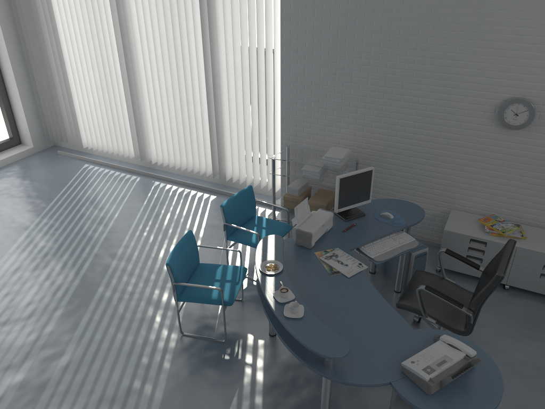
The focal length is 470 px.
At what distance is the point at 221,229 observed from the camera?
17.4ft

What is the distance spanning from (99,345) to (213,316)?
0.94 meters

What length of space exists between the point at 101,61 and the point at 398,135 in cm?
400

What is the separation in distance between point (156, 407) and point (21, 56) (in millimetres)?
5684

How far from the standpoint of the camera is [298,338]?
2.60m

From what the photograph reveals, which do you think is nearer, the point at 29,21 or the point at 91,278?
the point at 91,278

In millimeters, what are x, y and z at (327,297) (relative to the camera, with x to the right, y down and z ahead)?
(363, 612, 3113)

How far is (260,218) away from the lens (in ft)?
15.5

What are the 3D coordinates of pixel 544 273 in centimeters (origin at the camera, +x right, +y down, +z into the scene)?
(237, 60, 410)

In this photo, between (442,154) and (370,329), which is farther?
(442,154)

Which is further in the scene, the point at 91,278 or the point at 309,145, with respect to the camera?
the point at 309,145

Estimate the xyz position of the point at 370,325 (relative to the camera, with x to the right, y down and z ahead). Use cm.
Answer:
(60, 74, 288)

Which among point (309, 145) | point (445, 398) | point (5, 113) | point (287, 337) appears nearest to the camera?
point (445, 398)

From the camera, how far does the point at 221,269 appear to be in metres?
3.98

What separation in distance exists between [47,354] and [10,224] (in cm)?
234

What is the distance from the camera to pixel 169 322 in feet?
13.1

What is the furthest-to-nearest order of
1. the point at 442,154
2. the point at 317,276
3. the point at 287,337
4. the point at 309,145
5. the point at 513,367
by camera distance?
the point at 309,145, the point at 442,154, the point at 513,367, the point at 317,276, the point at 287,337

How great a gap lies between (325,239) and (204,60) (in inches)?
110

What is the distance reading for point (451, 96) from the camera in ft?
14.0

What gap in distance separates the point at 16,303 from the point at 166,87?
297 centimetres

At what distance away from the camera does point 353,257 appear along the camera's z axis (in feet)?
11.4

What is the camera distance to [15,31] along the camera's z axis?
6599 millimetres

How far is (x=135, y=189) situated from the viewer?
20.3 ft
